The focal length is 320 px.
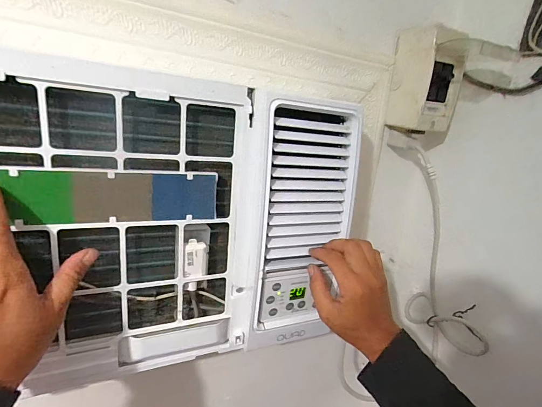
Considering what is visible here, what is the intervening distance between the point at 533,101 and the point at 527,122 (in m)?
0.03

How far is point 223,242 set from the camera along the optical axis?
41.2 cm

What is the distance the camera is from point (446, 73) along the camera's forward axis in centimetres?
46.4

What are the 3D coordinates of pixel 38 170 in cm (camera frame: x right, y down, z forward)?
(-21.6, -3.0, 32.1)

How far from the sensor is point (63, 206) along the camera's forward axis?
0.34 meters

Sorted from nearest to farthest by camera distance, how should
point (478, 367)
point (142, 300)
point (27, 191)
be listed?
point (27, 191)
point (142, 300)
point (478, 367)

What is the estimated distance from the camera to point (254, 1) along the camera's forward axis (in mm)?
425

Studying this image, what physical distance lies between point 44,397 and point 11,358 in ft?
0.91

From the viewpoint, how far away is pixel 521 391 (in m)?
0.46

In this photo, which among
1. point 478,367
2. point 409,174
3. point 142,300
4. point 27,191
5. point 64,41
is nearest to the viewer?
point 27,191

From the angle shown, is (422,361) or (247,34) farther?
(247,34)

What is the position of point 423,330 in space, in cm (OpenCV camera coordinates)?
(30.4, 25.2, 60.7)

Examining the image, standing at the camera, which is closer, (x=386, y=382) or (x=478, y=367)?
(x=386, y=382)

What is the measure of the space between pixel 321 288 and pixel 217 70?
1.008 feet

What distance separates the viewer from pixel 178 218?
0.38 metres

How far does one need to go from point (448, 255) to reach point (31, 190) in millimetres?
588

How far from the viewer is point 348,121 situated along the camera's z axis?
1.363 feet

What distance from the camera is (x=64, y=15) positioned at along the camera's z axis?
35.0cm

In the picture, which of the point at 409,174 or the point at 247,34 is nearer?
the point at 247,34

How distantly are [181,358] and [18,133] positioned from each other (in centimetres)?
31.1

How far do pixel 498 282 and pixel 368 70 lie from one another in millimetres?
384

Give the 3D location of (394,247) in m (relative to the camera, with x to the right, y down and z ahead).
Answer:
(0.266, 0.094, 0.660)

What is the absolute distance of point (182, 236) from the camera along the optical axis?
1.258 feet
